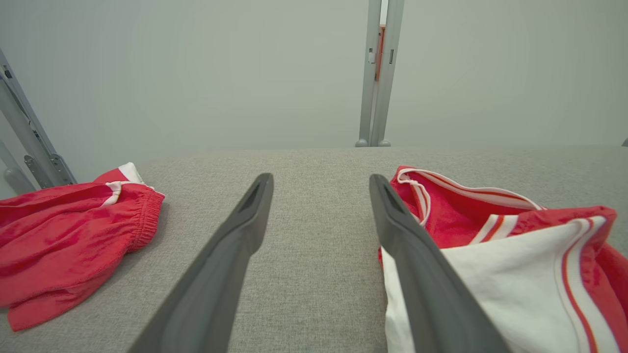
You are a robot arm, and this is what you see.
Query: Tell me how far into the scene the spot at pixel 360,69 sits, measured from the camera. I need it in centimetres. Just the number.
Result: 65.3
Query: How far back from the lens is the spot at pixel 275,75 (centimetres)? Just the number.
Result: 65.4
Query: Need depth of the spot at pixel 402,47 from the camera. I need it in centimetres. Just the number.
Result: 61.4
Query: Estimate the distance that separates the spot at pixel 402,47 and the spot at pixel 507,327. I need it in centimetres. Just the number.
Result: 64.1
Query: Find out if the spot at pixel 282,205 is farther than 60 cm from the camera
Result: no
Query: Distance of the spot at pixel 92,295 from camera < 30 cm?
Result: yes
